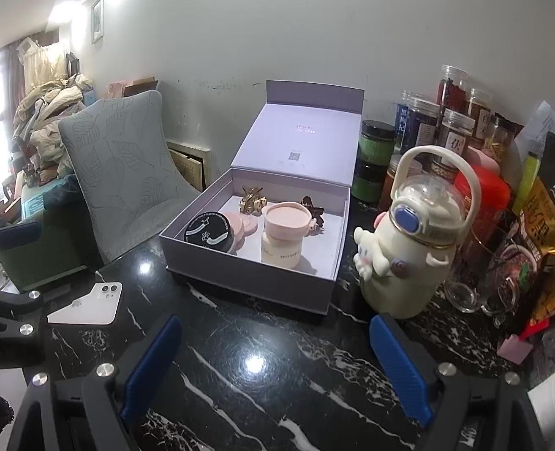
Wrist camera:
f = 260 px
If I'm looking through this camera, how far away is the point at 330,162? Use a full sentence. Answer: The camera sees the point at 330,162 at a depth of 0.455 meters.
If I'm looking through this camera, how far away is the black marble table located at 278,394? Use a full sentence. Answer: The camera sees the black marble table located at 278,394 at a depth of 0.210 meters.
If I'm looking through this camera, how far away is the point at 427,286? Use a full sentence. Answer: The camera sees the point at 427,286 at a depth of 0.229 meters.
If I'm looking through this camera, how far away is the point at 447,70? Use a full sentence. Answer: The camera sees the point at 447,70 at a depth of 0.362 meters.
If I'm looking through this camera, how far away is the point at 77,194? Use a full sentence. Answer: The camera sees the point at 77,194 at a depth of 0.745 meters.
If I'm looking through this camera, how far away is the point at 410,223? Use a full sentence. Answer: The camera sees the point at 410,223 at a depth of 0.208 meters.
